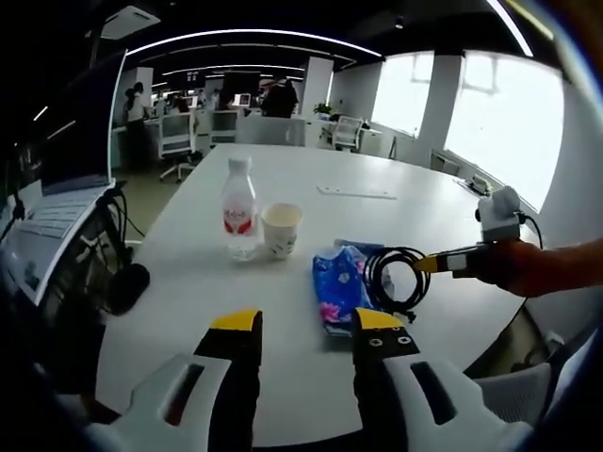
Operator: So which is further, the blue packet at (337, 287) or the surface at (375, 113)?
Robot: the surface at (375, 113)
Operator: 4 inches: is the table at (283, 377) farther than that from the camera? Answer yes or no.
Robot: yes
Operator: From the camera's viewpoint, is the surface at (460, 169) closer in than the surface at (169, 321)? Answer yes or no.
Robot: no
